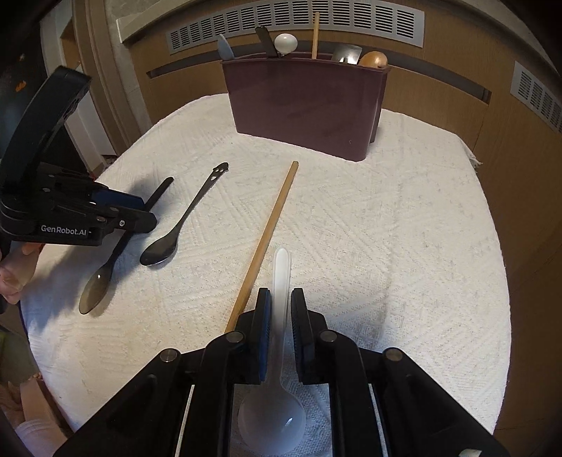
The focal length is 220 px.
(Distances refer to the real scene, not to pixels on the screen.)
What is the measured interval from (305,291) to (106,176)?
34.1cm

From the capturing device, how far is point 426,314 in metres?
0.112

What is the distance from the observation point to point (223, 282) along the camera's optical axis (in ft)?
0.458

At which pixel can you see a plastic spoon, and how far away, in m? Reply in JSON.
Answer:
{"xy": [277, 404], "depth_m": 0.081}

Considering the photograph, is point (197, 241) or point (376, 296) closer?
point (376, 296)

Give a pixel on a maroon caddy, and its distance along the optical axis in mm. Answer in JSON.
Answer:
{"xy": [306, 105], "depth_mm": 187}

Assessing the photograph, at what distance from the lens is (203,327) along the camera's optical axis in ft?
0.396

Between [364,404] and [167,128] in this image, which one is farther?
[167,128]

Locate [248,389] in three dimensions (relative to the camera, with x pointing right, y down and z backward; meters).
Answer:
(-0.017, 0.081, -0.095)

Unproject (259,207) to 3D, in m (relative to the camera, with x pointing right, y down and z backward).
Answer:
(-0.017, -0.026, -0.178)

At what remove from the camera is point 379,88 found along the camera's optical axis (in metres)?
0.145

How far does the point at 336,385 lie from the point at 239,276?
4.02 inches

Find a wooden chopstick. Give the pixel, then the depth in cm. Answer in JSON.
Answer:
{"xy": [267, 238], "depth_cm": 15.7}

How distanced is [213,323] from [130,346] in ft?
0.227

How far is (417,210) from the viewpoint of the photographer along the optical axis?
0.165 meters

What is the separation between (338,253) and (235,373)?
106 mm

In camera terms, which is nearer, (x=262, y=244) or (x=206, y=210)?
(x=262, y=244)

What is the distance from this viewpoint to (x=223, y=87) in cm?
42.3

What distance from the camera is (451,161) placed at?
0.704 feet

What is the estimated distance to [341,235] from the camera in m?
0.155

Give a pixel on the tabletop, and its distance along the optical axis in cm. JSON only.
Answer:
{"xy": [404, 228], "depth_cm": 15.4}
